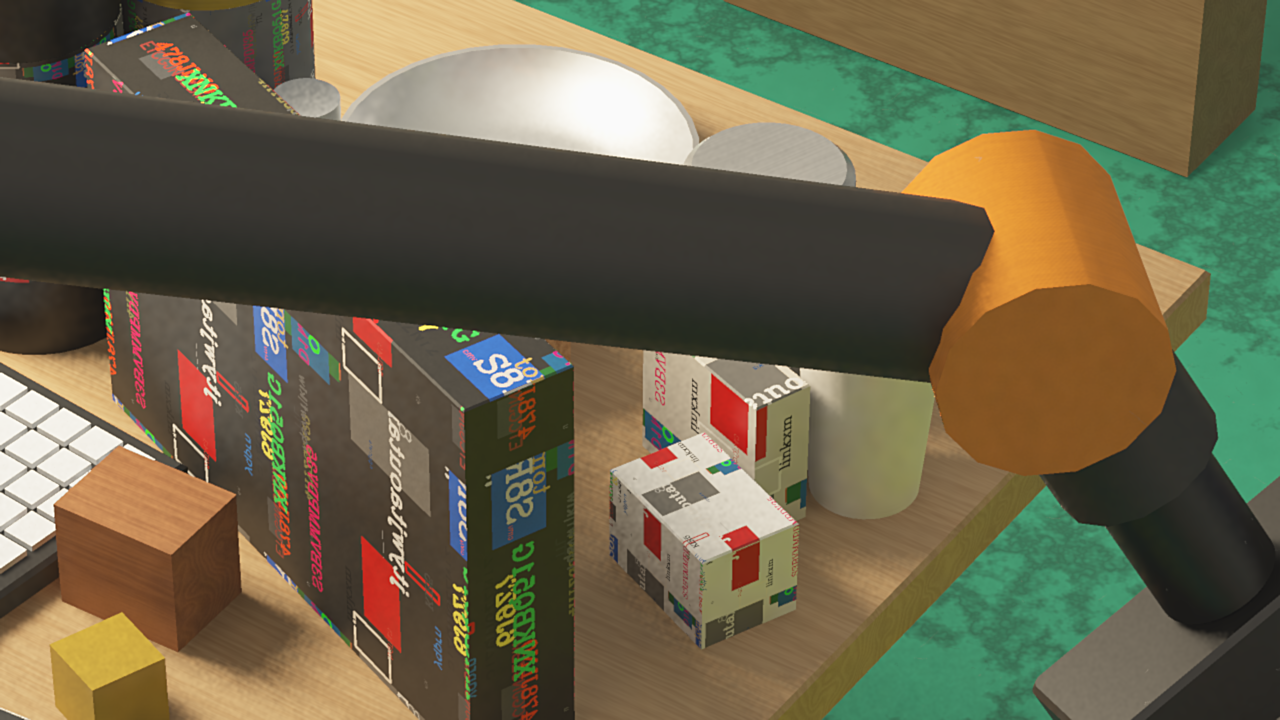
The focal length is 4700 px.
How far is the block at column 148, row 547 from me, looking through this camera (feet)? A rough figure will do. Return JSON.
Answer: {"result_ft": 6}
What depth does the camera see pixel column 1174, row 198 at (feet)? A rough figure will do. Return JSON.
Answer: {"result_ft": 11}
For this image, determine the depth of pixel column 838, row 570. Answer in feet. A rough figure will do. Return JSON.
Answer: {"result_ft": 6}
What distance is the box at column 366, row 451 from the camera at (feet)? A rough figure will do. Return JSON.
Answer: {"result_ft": 6}
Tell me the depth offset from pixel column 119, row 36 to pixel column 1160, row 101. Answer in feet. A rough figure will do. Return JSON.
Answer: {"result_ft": 5}
